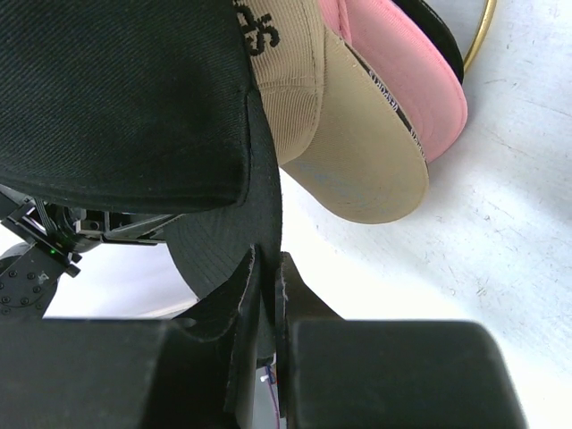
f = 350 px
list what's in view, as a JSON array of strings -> ["dark cap in front", "beige cap with dark lettering", "pink cap", "black edge behind the pink cap", "curved gold-coloured wire", "black gripper fingers", "black hardware at the left", "pale speckled surface"]
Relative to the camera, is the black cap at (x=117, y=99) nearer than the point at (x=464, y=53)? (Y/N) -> Y
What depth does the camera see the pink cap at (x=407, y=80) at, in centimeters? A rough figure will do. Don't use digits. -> fifteen centimetres
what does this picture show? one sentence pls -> It shows a black gripper right up against a group of caps, with a pale speckled surface behind them.
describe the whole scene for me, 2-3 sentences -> A close-up of several caps in black, beige and pink, packed together against a pale speckled surface. Black gripper fingers reach in from the bottom edge, up to the big dark cap in front. There's also some black hardware at the left and a curved gold-coloured piece at the top right.
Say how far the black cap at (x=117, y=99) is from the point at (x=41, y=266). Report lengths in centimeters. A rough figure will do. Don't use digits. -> twenty-nine centimetres
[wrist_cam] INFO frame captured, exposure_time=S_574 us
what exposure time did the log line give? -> The log gives an exposure time of S_574 us.
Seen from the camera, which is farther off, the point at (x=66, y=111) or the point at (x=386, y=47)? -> the point at (x=386, y=47)
